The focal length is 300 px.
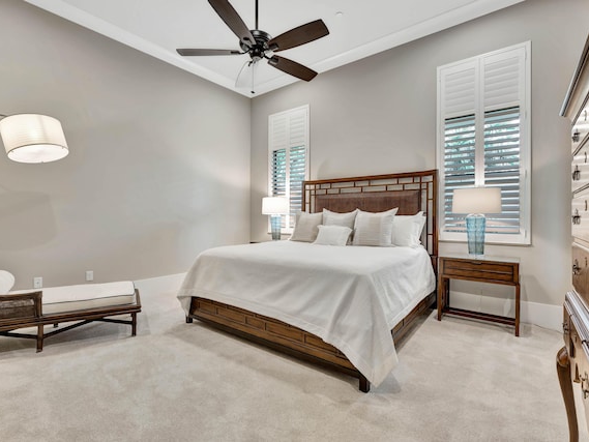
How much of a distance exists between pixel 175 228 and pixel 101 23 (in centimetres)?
278

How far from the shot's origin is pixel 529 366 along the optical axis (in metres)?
2.31

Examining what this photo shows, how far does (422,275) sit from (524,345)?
100 centimetres

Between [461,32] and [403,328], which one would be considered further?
[461,32]

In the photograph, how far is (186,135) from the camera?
4805mm

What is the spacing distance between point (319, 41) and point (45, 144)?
3.45m

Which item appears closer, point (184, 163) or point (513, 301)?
point (513, 301)

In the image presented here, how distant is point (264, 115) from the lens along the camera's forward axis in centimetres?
574

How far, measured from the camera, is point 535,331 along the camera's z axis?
299 centimetres

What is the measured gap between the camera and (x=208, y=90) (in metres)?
5.12

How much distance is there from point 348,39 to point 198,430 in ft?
14.9

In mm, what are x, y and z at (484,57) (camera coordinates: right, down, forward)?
(2183, -1876, 3502)

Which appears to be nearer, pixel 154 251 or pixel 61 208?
pixel 61 208

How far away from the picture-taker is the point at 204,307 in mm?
3121

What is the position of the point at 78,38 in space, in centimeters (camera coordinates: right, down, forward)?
(-262, -221, 365)

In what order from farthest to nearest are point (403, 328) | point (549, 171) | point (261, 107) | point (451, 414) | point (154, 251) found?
1. point (261, 107)
2. point (154, 251)
3. point (549, 171)
4. point (403, 328)
5. point (451, 414)

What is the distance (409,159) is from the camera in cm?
406

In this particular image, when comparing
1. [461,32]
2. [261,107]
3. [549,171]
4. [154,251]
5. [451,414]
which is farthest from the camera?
[261,107]

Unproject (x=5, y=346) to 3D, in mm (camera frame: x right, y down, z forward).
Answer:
(-2512, 1089, 2618)

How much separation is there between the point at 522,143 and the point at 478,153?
40 cm

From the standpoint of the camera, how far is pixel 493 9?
343 centimetres

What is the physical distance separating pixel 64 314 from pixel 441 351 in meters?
3.25

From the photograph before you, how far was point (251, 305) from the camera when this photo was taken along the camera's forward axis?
2.66 meters
